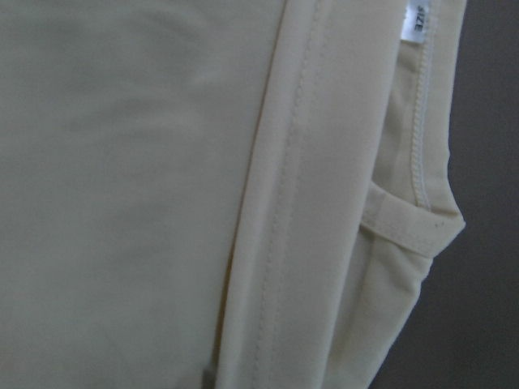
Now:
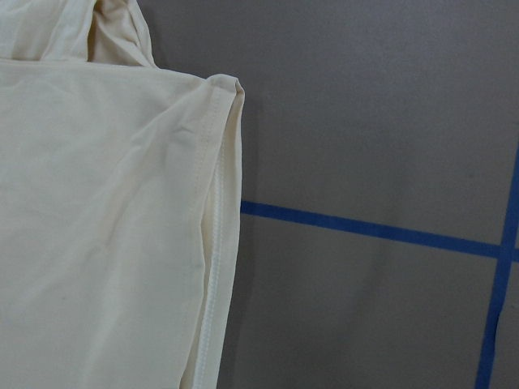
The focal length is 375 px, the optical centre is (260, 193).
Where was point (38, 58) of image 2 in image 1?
out of view
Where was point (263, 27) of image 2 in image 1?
out of view
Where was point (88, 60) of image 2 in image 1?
out of view
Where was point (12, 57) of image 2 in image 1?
out of view
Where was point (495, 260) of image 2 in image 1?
out of view
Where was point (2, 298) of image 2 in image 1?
out of view
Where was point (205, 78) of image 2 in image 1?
out of view
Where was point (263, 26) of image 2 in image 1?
out of view
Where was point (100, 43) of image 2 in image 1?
out of view
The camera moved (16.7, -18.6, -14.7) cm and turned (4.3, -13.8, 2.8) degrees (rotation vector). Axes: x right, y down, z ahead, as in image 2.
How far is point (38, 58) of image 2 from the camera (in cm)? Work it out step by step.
Same point in image 1: out of view, so can't triangulate
Depth by eye ≈ 30.6 cm
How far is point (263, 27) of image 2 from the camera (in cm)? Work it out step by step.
Same point in image 1: out of view, so can't triangulate
Depth by eye ≈ 29.2 cm
